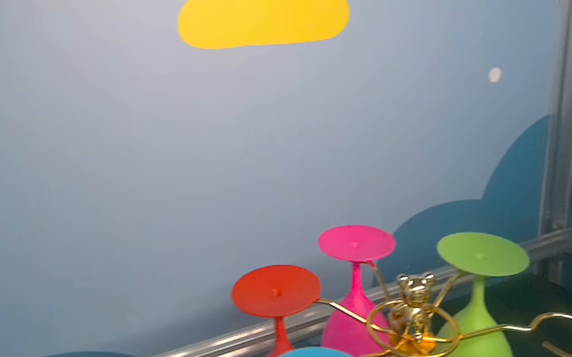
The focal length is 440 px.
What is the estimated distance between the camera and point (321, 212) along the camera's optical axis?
71.1cm

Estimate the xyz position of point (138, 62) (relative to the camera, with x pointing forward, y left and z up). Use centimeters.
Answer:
(53.6, 18.5, 13.4)

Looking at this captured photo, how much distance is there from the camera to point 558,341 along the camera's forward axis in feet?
2.46

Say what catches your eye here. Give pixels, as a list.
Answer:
- gold wire wine glass rack [413,322]

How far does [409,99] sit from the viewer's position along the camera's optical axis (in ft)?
2.36

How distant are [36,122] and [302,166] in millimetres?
365

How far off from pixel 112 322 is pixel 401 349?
1.448 feet

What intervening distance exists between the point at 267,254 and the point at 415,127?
31.4 cm

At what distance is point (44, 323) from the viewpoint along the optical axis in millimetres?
579

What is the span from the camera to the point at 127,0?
1.677 feet

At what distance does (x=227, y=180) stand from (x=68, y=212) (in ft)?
0.69

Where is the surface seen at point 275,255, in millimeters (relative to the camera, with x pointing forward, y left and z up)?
(697, 18, -113)

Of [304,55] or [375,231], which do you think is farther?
[304,55]

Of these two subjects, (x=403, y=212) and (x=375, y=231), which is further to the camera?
(x=403, y=212)

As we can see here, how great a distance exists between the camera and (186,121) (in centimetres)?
58.0

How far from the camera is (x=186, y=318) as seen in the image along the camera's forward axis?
26.14 inches

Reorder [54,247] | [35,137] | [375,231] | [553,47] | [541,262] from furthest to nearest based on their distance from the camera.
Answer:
[541,262] > [553,47] > [54,247] > [35,137] > [375,231]

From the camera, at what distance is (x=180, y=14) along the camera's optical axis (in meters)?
0.54
